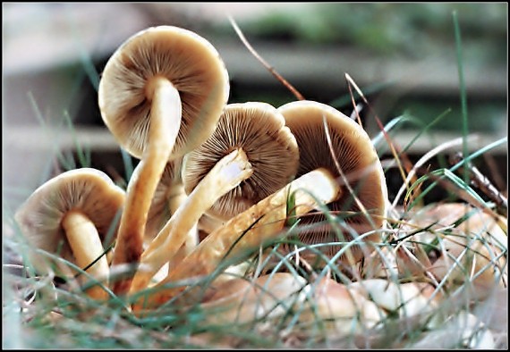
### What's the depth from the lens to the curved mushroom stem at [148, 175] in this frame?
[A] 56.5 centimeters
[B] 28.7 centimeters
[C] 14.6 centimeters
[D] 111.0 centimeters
B

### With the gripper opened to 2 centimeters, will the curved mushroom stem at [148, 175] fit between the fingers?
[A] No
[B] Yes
B

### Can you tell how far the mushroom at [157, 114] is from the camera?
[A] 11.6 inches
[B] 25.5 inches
A

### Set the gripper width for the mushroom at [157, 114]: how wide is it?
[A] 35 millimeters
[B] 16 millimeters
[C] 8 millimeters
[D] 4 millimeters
A

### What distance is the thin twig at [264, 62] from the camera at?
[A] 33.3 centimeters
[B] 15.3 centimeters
A

